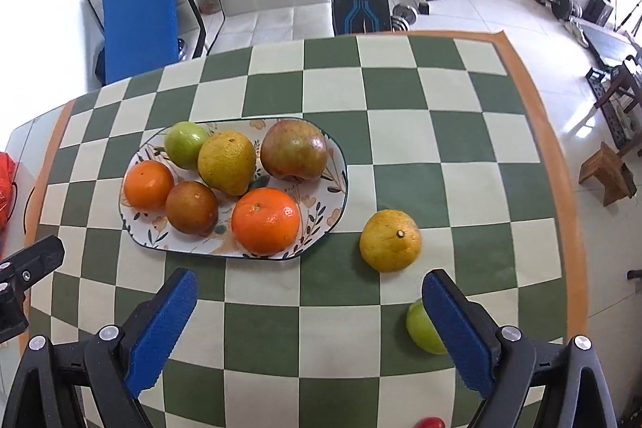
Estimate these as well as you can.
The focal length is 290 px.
The displacement taking the bright orange at pixel (x=264, y=218) to the plate at pixel (x=322, y=198), expressed in the camera's left/right, up/down and forward/back, is 2.0 inches to the right, 0.6 inches up and 1.9 inches forward.
In this photo, the way the plate at pixel (x=322, y=198) must go, left or right, to reach the green apple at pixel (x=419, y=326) is right.
Along the image's vertical axis, the green apple is displaced from the plate at pixel (x=322, y=198) in this direction: down.
